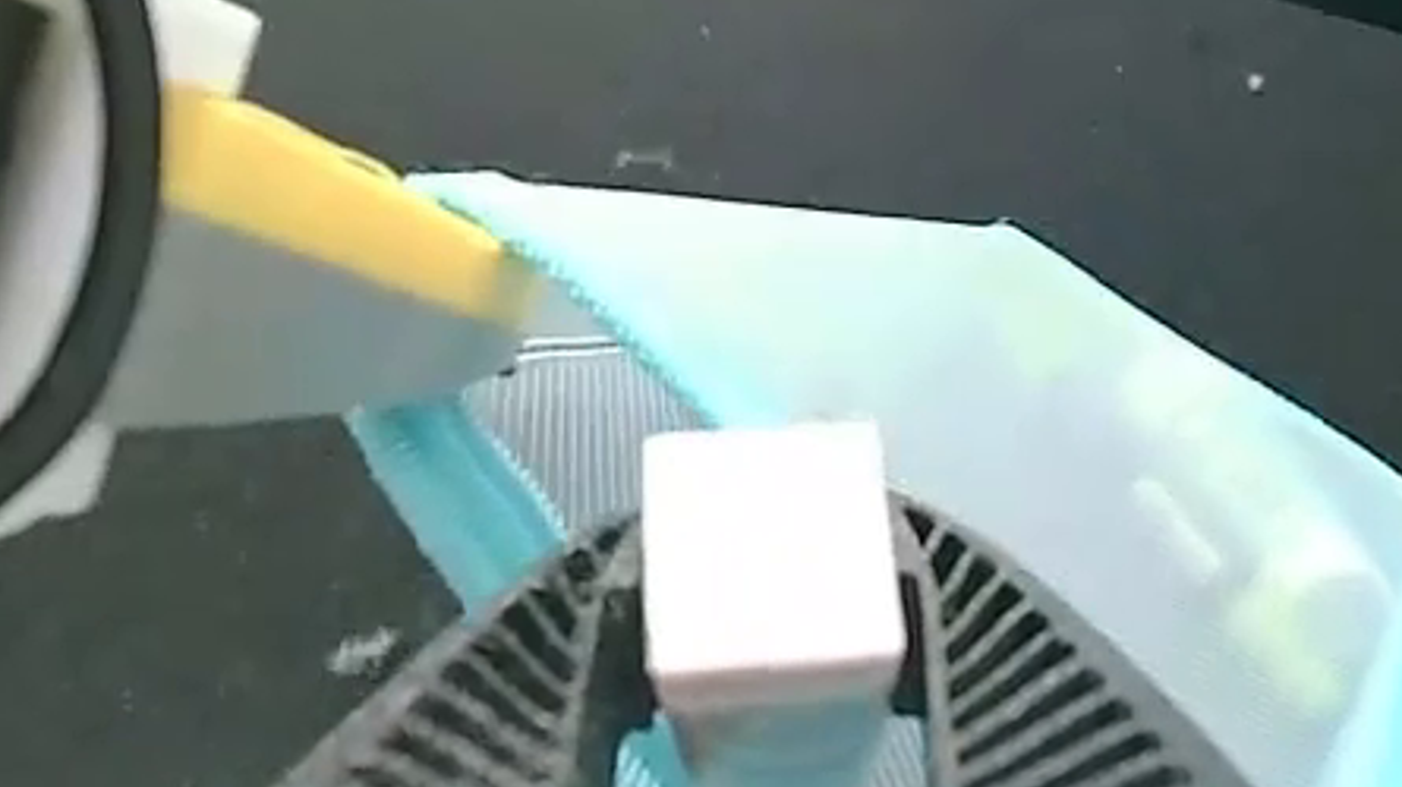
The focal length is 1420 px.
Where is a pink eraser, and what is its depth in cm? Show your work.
Position in the image: (776, 565)
Edge pixels: (648, 642), (903, 625)
Span in the image = √((903 − 648)² + (642 − 625)²) = 256 px
Actual span ≈ 2.0 cm
Distance from the camera = focal length × actual span / span in the image = 1420 × 2.0 / 256 = 11.1 cm
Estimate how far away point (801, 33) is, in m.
0.457
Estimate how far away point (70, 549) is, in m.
0.311
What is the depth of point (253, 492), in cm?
32.2
